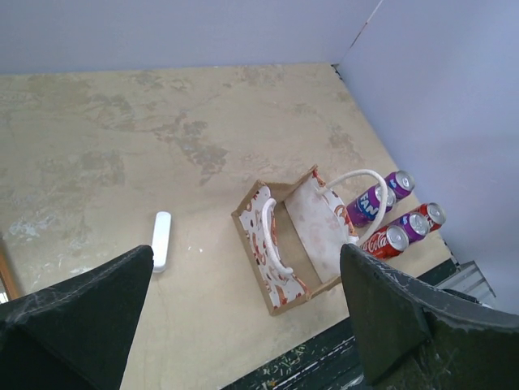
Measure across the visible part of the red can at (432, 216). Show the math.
Real size: about 6.1 cm
Opposite edges: (421, 205), (441, 225)
Size in pixels = sqrt((441 - 421)^2 + (225 - 205)^2) = 28 px
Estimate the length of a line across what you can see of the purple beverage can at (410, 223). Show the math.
Real size: about 6.1 cm
Opposite edges: (402, 215), (423, 236)
Size in pixels = sqrt((423 - 402)^2 + (236 - 215)^2) = 30 px
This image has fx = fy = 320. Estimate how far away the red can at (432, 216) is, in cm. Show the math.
Depth = focal length * real size / size in pixels = 320 * 6.1 / 28 = 69.7 cm
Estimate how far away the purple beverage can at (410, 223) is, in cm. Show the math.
Depth = focal length * real size / size in pixels = 320 * 6.1 / 30 = 65.1 cm
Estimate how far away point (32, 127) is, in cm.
59.8
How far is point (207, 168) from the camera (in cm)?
69.1
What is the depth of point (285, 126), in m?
0.835
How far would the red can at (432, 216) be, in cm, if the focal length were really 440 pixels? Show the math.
Depth = focal length * real size / size in pixels = 440 * 6.1 / 28 = 95.9 cm
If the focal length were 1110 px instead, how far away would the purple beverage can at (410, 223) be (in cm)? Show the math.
Depth = focal length * real size / size in pixels = 1110 * 6.1 / 30 = 225.7 cm
